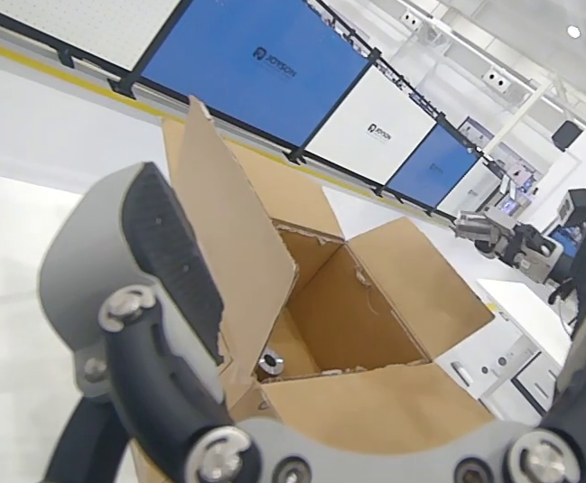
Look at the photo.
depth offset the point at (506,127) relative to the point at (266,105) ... 461cm
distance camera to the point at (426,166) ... 503cm
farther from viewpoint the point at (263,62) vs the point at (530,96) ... the point at (530,96)
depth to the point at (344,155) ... 410cm
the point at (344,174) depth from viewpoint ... 442cm
